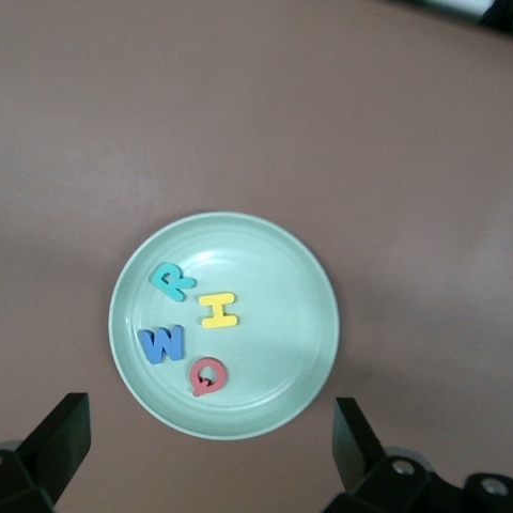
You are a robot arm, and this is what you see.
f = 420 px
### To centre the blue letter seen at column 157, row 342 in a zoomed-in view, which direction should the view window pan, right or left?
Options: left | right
left

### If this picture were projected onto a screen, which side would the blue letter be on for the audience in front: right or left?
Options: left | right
left

